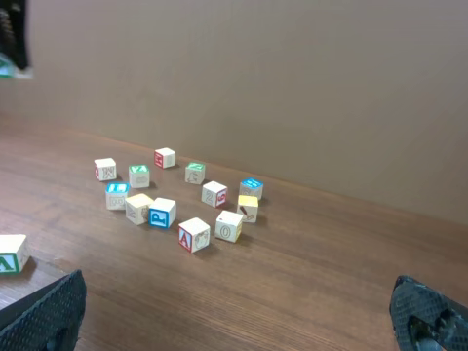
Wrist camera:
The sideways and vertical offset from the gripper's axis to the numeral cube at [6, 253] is 24.2 cm to the left and 13.7 cm down.
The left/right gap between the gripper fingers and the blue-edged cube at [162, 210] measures 10.7 cm to the left.
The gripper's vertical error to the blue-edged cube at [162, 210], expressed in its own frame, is 15.3 cm down.
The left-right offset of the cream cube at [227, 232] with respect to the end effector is 1.7 cm to the left.
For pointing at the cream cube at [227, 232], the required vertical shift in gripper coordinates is down.
